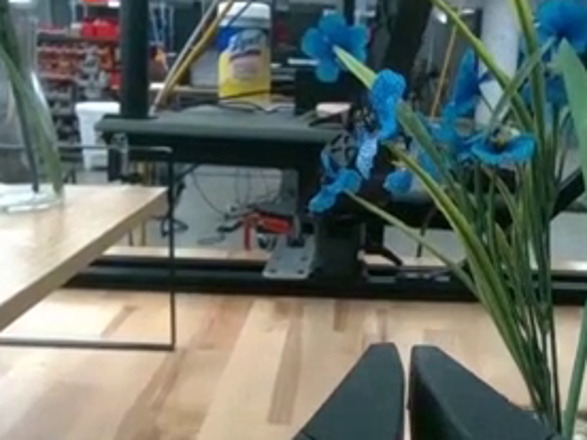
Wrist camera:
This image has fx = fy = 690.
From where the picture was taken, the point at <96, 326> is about 68 centimeters away.
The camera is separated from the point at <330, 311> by 72 centimeters.
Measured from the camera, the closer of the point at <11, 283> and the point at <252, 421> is the point at <11, 283>.
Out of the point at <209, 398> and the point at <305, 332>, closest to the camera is the point at <209, 398>.
